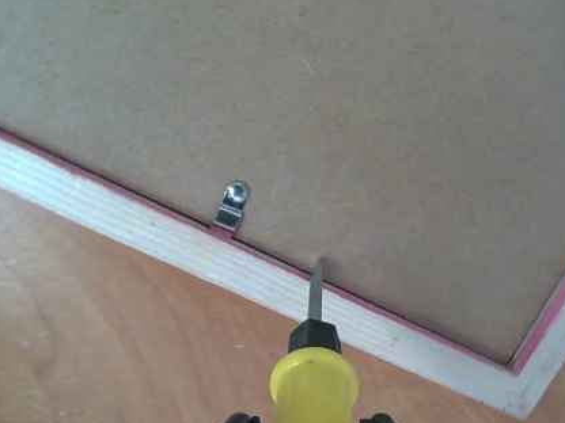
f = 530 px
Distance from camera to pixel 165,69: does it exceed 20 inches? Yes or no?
no
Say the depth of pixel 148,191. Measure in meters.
~0.18 meters
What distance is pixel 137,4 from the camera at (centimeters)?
~17 centimeters
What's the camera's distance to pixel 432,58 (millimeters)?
~181 millimeters
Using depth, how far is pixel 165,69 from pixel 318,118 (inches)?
~2 inches
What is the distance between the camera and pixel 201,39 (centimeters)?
~17 centimeters
